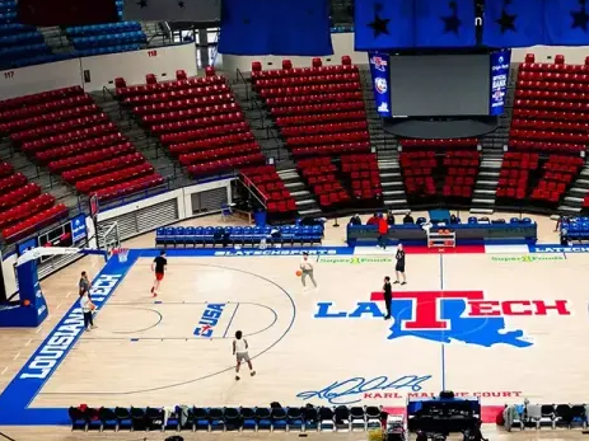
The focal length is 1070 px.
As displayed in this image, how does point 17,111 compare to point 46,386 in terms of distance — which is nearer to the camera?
point 46,386

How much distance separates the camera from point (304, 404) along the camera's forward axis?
20.2m

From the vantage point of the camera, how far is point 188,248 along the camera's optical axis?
97.7ft

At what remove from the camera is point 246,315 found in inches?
974

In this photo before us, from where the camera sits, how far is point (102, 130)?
106 feet

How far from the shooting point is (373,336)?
2330 cm

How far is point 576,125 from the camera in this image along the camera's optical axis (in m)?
33.1

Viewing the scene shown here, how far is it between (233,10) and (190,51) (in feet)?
65.5

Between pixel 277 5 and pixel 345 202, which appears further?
pixel 345 202

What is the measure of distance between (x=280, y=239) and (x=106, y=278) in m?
4.82

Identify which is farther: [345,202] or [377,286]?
[345,202]

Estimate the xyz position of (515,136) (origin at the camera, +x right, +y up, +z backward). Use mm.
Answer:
(6988, 2666, -33288)

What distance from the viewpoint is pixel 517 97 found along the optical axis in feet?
114

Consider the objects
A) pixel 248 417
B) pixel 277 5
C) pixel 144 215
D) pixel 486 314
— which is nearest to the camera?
pixel 277 5

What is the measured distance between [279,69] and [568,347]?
55.5ft

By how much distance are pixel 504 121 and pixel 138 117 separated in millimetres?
11454

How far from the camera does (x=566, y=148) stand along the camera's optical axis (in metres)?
32.3

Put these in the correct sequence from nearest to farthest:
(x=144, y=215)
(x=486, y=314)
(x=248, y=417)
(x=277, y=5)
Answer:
(x=277, y=5)
(x=248, y=417)
(x=486, y=314)
(x=144, y=215)

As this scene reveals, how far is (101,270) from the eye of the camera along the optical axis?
28.3 m

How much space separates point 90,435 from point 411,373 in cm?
622

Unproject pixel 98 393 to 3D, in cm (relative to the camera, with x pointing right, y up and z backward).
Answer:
(-375, -336, -2149)

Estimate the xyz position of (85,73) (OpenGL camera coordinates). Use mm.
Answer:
(-6269, 4497, -33747)

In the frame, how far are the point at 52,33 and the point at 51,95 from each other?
108 inches
